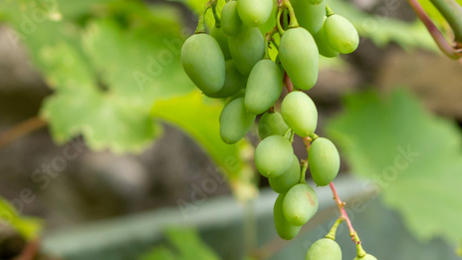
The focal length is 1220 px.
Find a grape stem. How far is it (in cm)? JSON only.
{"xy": [345, 214], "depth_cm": 30.2}
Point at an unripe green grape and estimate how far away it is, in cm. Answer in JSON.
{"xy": [203, 62], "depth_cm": 30.7}
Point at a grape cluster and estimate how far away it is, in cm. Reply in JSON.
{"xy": [278, 71], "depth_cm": 30.6}
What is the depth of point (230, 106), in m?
0.32
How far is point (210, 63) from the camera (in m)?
0.31
